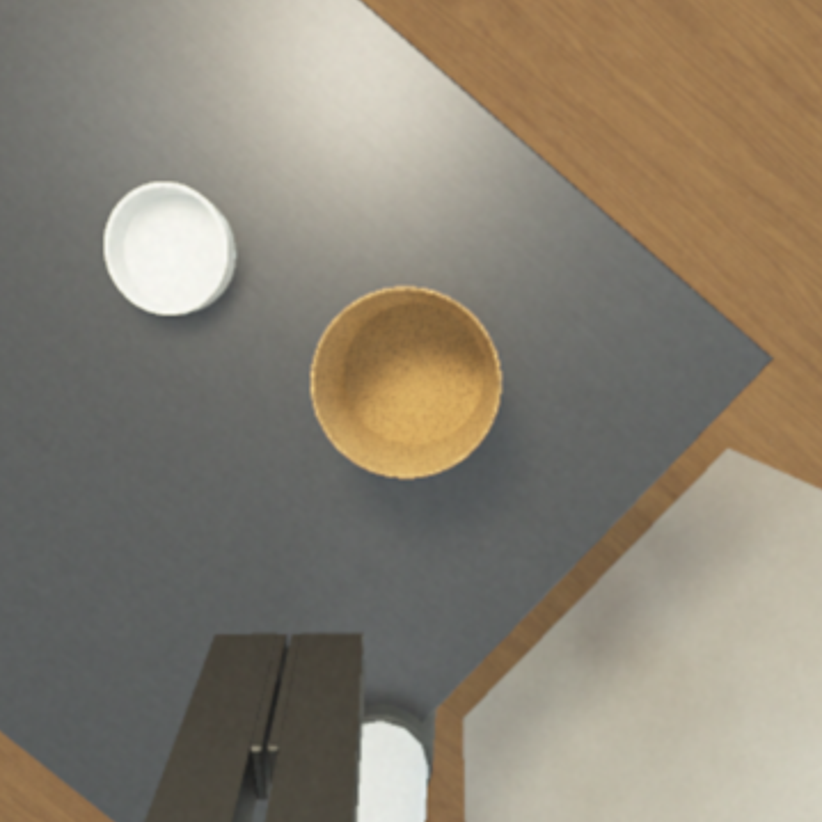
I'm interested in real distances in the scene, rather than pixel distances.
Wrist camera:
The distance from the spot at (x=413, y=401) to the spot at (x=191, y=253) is 214 mm.
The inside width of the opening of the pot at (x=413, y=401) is 124 mm.
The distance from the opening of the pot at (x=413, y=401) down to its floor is 95 mm.
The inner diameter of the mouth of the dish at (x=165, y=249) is 93 mm.
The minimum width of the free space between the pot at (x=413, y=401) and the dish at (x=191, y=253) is 105 mm.
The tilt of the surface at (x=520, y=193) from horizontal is 0°.
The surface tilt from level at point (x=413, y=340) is 0°.
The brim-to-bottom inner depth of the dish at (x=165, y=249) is 24 mm.
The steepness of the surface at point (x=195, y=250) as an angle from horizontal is 0°.
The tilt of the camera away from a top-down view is 8°.
